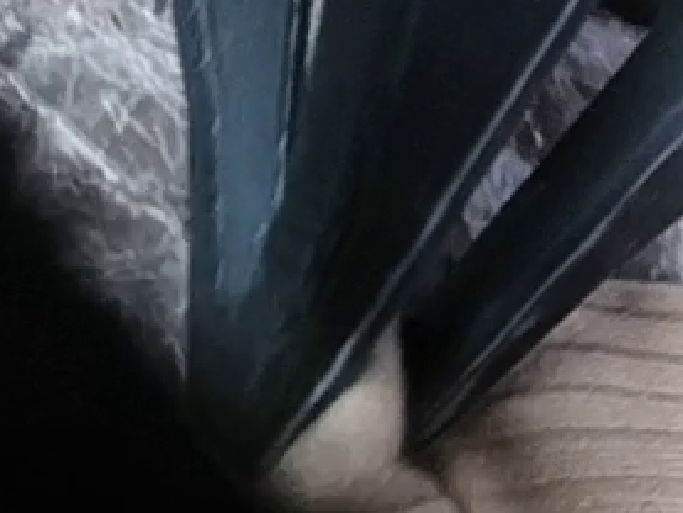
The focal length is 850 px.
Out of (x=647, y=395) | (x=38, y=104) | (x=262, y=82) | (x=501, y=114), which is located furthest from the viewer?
(x=38, y=104)

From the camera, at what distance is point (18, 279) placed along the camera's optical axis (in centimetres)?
11.7

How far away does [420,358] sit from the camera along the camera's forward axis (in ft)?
0.281

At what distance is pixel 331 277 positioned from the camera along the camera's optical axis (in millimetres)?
71

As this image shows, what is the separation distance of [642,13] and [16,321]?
3.58 inches

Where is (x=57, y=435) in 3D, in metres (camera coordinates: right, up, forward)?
(-0.039, -0.024, 0.108)

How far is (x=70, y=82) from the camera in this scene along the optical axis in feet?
0.433

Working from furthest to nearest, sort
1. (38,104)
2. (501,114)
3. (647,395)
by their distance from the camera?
(38,104)
(647,395)
(501,114)

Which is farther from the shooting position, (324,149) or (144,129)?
(144,129)

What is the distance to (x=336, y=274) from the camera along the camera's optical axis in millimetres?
70

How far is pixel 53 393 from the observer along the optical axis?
11.1 cm

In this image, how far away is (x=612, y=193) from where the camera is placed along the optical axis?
0.073m

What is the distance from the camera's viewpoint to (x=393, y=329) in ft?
0.273

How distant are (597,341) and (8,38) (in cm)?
10.7

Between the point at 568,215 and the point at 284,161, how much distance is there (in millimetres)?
30

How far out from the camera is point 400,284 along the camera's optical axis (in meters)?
0.073

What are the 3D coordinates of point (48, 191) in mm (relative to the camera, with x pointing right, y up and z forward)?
(-44, 11, 124)

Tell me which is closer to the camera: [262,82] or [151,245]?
[262,82]

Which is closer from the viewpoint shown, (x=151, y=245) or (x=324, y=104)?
(x=324, y=104)

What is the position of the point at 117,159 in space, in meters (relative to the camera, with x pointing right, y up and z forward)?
(-0.034, 0.015, 0.126)

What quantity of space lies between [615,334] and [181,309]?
0.061m

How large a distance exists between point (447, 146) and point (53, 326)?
73mm

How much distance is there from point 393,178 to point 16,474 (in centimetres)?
7.3
